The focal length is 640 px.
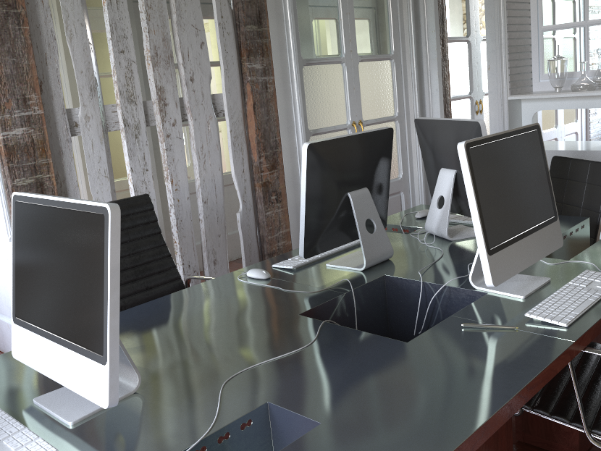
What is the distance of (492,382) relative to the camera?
4.63 feet

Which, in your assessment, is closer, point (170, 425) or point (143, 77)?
point (170, 425)

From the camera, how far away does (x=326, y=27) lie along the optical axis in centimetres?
381

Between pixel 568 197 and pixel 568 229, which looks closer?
pixel 568 229

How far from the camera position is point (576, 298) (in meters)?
1.80

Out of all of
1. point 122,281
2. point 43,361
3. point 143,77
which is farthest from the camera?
point 143,77

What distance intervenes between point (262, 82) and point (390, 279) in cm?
161

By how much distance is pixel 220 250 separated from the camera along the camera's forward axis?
11.1ft

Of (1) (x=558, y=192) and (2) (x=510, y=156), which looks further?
(1) (x=558, y=192)

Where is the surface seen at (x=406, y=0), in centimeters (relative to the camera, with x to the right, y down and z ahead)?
(71, -152, 424)

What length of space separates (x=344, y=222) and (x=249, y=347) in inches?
29.5

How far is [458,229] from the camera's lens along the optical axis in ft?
8.85

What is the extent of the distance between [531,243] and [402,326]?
1.77 feet

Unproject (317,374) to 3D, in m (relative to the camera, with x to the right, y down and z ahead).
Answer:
(0.04, 0.35, 1.54)

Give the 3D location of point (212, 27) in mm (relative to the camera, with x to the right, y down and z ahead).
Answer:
(-858, -1937, 6227)

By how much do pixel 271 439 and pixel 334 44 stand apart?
2895 mm

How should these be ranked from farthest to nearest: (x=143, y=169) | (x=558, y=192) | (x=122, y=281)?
(x=558, y=192) > (x=143, y=169) > (x=122, y=281)

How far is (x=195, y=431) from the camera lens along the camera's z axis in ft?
4.43

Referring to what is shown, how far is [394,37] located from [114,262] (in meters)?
3.40

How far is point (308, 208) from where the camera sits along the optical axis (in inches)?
86.8

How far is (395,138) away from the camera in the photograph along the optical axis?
439cm

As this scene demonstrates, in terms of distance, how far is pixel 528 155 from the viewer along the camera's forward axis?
6.53 feet

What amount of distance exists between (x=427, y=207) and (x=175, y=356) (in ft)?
6.05
